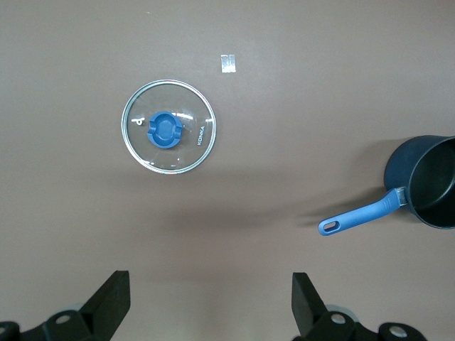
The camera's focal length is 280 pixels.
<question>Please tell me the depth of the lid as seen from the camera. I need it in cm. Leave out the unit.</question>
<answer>46.6</answer>
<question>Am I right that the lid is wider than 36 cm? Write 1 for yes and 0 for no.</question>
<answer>0</answer>
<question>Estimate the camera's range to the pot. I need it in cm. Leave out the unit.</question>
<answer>55.7</answer>
